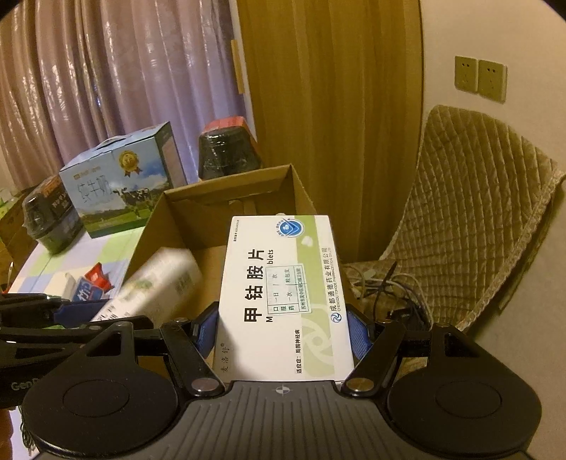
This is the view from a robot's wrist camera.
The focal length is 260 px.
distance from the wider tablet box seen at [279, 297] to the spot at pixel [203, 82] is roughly 1423 mm
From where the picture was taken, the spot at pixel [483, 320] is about 536 mm away.
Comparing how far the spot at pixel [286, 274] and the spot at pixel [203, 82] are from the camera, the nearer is the spot at pixel [286, 274].
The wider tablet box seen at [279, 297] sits 133 mm from the camera.
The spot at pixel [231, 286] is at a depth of 137 mm.
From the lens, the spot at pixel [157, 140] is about 452 mm away.
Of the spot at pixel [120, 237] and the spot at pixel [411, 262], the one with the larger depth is the spot at pixel [411, 262].
